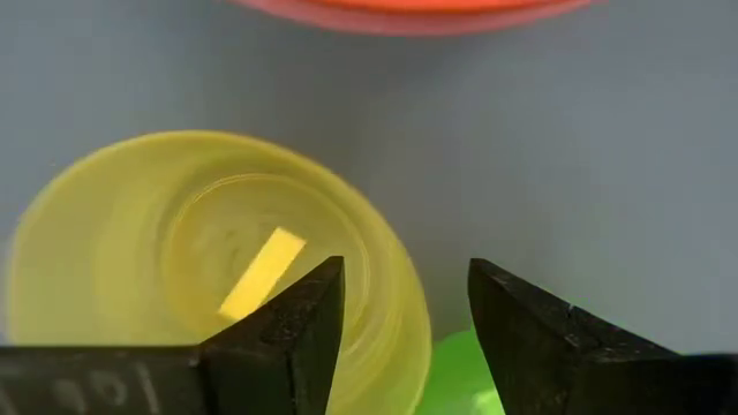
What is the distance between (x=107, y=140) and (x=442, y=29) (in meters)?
0.13

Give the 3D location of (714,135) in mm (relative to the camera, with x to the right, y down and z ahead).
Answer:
(126, -27, 134)

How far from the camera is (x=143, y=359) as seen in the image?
3.5 cm

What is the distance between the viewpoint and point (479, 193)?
0.465ft

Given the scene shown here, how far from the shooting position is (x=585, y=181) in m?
0.14

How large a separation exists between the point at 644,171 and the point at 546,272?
2.06 inches

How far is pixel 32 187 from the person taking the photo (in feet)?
0.47

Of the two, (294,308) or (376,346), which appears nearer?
(294,308)

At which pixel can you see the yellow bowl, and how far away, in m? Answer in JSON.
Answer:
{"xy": [202, 254], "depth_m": 0.144}

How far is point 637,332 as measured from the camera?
0.16 metres

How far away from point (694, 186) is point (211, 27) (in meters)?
0.19

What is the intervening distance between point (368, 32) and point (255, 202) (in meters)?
0.07

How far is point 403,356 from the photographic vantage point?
0.480 feet

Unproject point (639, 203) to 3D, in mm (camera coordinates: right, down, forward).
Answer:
(103, -2, 142)

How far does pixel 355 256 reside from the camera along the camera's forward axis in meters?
0.15

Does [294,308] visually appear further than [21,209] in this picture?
No

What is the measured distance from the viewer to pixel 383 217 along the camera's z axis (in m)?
0.14
